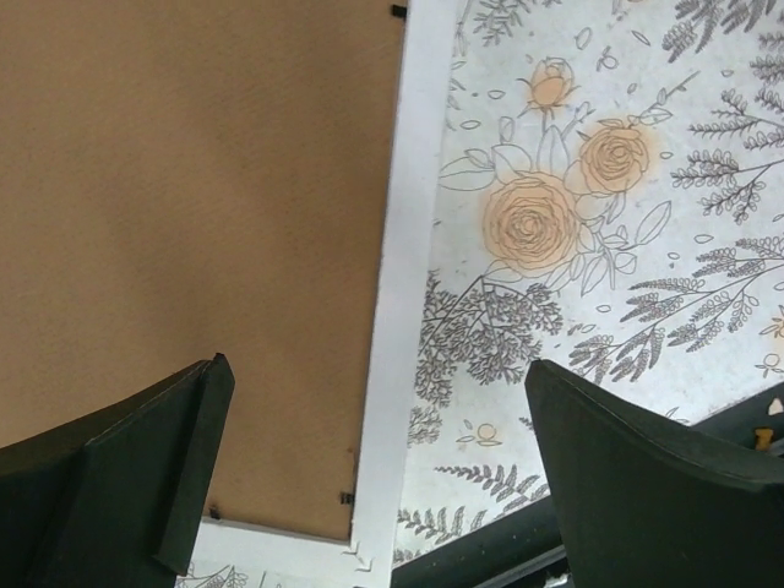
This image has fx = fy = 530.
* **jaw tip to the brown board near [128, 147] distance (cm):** 14
